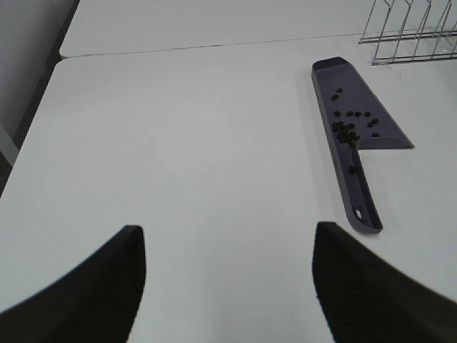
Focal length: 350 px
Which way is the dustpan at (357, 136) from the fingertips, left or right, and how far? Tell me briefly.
186 mm to the right or so.
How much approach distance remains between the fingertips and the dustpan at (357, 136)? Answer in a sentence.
It's 365 mm.
